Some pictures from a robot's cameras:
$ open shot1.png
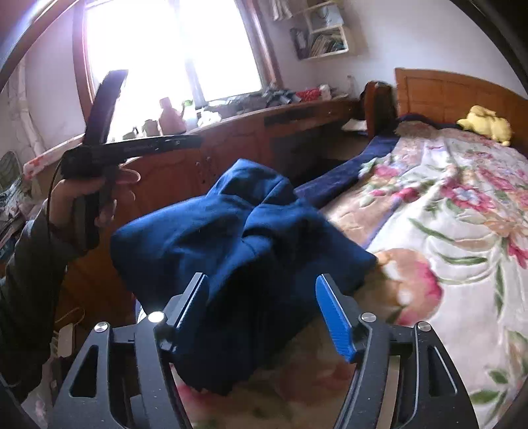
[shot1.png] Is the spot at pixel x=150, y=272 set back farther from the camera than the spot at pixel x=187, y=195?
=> No
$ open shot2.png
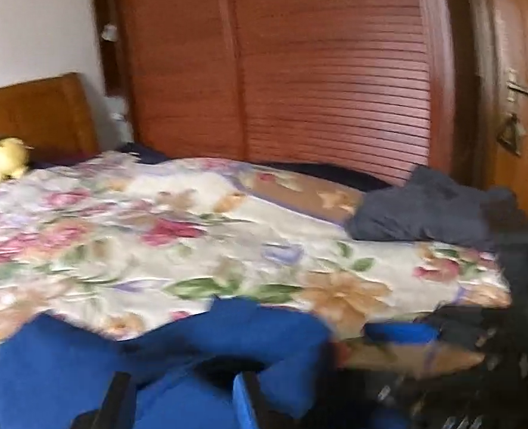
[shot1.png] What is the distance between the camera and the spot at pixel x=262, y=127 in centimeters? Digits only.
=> 99.8
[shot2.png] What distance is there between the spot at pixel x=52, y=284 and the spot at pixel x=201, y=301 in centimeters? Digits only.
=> 30.6
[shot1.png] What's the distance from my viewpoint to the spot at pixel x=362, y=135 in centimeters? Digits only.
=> 115.8
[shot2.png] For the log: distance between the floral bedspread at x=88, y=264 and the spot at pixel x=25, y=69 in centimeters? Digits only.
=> 151.5
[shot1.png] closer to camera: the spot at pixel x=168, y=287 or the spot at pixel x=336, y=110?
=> spot at pixel x=168, y=287
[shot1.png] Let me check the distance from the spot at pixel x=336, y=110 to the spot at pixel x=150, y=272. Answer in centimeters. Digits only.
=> 161.2
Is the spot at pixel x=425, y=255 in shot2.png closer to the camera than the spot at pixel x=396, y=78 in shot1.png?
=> Yes
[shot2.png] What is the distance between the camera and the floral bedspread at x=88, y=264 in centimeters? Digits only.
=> 67.3
